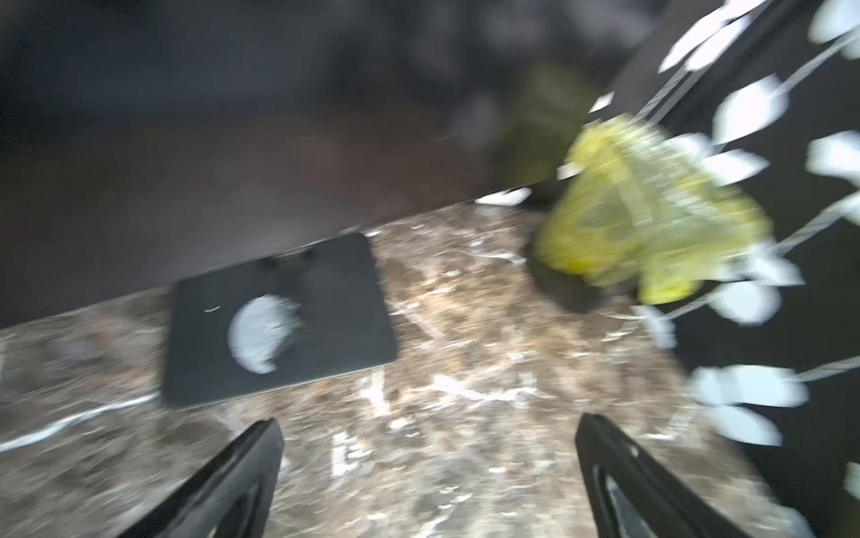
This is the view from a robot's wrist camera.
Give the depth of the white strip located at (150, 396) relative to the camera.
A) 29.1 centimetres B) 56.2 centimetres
A
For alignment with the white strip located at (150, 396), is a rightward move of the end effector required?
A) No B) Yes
A
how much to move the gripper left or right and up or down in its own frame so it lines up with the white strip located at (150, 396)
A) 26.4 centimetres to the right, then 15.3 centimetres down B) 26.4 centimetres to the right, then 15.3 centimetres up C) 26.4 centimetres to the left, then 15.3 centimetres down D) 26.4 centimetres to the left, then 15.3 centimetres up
C
